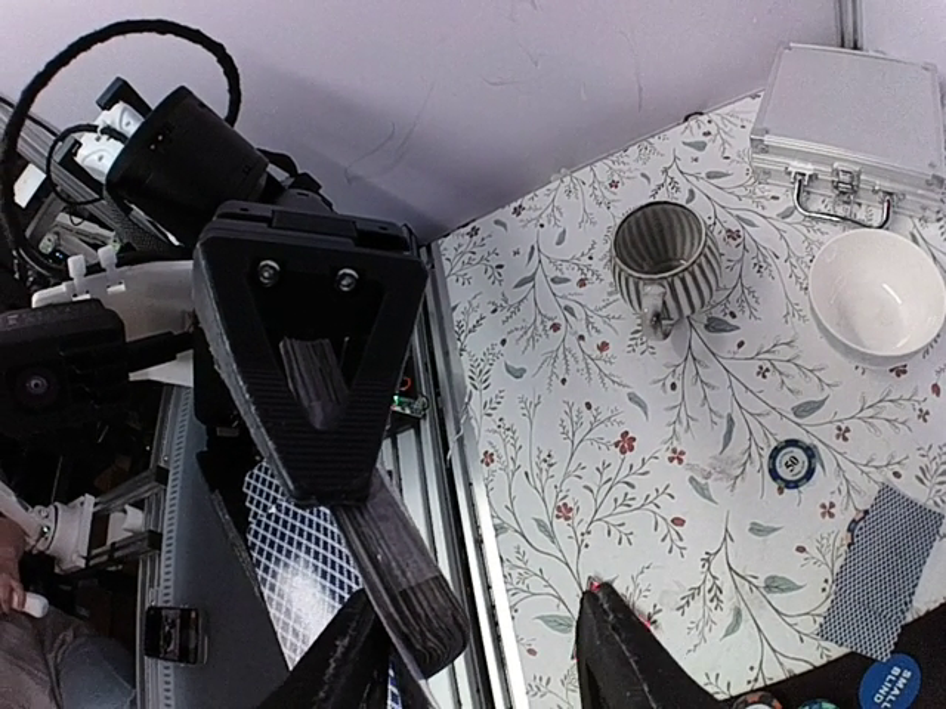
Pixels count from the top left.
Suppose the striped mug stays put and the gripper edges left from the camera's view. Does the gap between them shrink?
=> no
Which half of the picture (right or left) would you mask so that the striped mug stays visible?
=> left
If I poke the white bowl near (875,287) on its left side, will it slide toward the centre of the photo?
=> no
